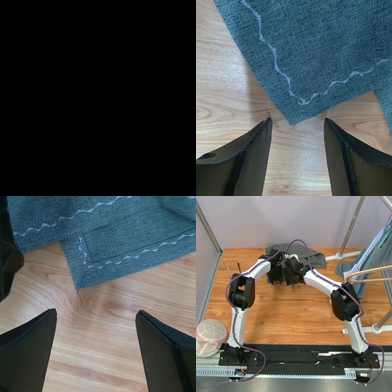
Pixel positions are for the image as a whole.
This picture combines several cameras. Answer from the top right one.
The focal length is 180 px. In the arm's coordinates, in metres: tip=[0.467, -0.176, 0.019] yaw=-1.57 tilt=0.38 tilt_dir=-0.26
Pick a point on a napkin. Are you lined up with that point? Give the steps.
Napkin: at (351, 41)
Where the gripper would land: (297, 119)
Error right in the picture ≈ 0.036 m
Error up in the picture ≈ 0.066 m
Picture right, in the arm's axes = (cos(yaw), sin(yaw)) = (cos(-1.57), sin(-1.57)) = (0.001, -1.000)
Picture up, in the arm's axes = (-sin(yaw), cos(yaw)) = (1.000, 0.001)
Move = error right * picture right + error up * picture up = 0.036 * (0.001, -1.000) + 0.066 * (1.000, 0.001) = (0.066, -0.036) m
New position = tip + move = (0.467, -0.176) + (0.066, -0.036) = (0.533, -0.212) m
Length of the move = sqrt(0.066^2 + (-0.036)^2) = 0.075 m
Lined up (within 0.02 m)? 0.075 >= 0.02, so no
